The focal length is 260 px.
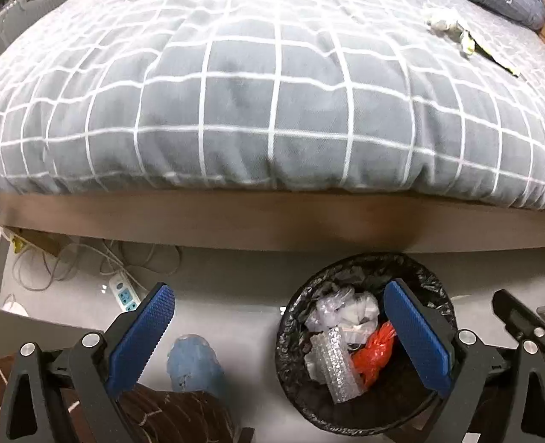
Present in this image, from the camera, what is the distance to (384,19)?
21.1 cm

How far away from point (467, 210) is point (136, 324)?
0.309 metres

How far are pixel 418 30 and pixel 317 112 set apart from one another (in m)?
0.210

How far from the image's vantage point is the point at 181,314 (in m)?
0.579

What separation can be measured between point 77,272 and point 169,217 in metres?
0.574

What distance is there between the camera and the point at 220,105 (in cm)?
15.3

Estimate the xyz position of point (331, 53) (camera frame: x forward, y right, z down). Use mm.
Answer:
(156, 41, -120)

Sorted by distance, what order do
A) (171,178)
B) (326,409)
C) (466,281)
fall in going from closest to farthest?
1. (171,178)
2. (326,409)
3. (466,281)

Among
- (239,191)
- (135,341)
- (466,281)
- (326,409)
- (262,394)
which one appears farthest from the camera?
(466,281)

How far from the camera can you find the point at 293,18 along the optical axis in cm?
18.0

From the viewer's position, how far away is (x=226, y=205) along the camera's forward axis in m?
0.254

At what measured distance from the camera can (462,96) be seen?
14.9 cm

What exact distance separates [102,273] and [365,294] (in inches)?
25.77

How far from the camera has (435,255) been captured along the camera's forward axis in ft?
2.060

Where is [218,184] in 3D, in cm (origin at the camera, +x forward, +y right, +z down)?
(18.5, -3.9, -2.7)

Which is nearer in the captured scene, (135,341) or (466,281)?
(135,341)

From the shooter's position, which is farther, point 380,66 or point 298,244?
point 298,244

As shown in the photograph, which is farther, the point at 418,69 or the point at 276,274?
the point at 276,274

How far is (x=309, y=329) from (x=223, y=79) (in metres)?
0.443

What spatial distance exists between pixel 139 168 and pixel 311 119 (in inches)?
4.95

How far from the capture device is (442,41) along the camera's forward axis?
0.195 m

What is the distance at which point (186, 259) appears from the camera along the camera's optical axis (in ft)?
2.083

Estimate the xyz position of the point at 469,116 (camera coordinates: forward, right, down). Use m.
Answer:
(0.148, 0.151, -0.080)
